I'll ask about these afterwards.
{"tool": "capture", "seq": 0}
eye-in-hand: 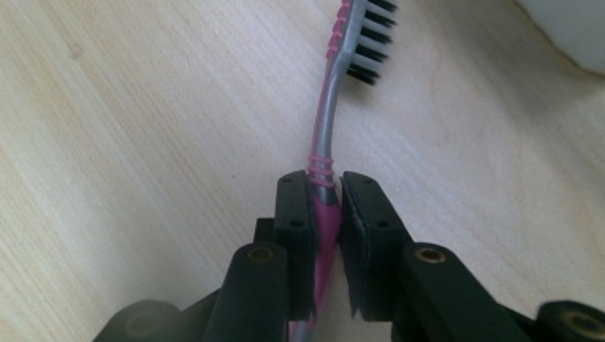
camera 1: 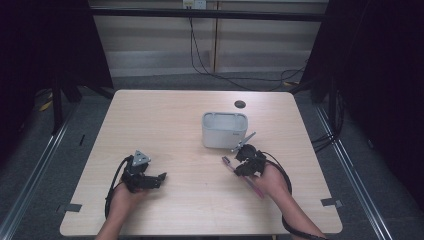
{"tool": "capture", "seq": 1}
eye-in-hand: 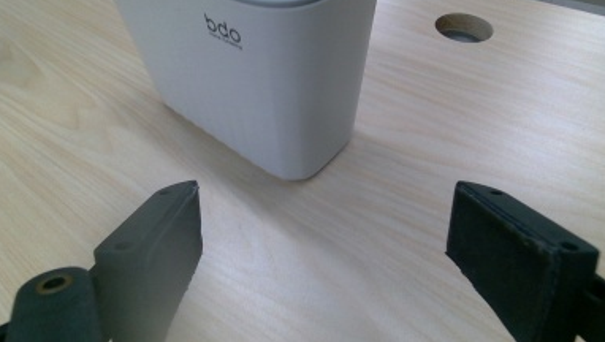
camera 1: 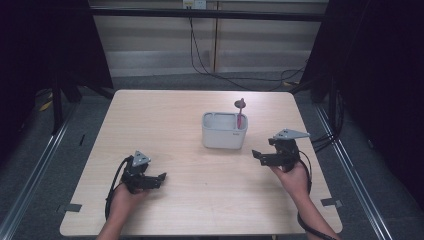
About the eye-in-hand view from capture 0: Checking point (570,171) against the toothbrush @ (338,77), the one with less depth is the toothbrush @ (338,77).
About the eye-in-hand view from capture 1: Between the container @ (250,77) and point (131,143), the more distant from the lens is point (131,143).
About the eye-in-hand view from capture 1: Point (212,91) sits seven inches from the camera.
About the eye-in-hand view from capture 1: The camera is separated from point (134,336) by three inches.
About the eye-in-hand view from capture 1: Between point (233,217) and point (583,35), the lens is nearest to point (233,217).
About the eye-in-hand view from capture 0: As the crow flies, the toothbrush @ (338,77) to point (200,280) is three inches.
